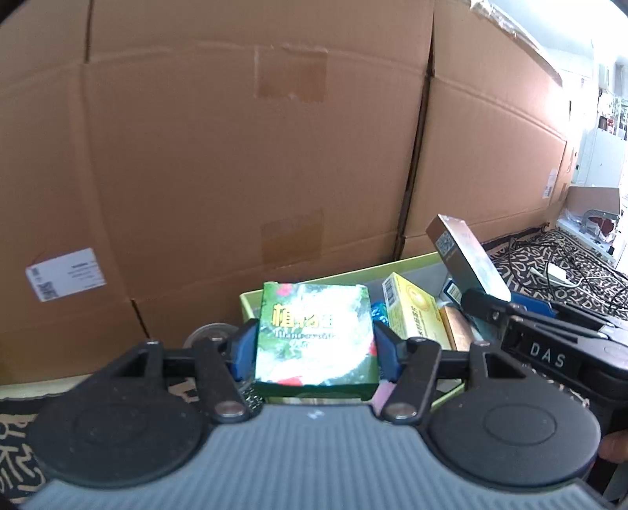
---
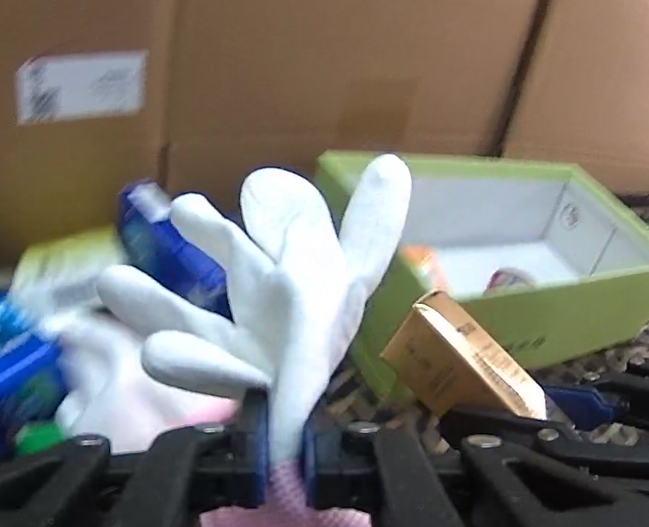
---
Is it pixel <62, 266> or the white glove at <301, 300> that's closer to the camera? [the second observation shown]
The closer one is the white glove at <301, 300>.
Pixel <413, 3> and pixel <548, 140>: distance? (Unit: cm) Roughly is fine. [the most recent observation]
About 26 cm.
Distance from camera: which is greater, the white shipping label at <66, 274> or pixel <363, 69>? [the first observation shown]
pixel <363, 69>
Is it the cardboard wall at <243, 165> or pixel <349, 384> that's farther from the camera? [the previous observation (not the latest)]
The farther one is the cardboard wall at <243, 165>.
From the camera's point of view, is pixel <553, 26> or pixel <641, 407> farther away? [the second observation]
Pixel <553, 26>, it's more distant.
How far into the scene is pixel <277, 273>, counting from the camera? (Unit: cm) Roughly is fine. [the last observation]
17 cm.
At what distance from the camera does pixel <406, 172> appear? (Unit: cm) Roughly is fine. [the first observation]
34 cm, roughly.
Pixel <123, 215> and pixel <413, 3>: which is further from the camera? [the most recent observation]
Probably pixel <413, 3>.
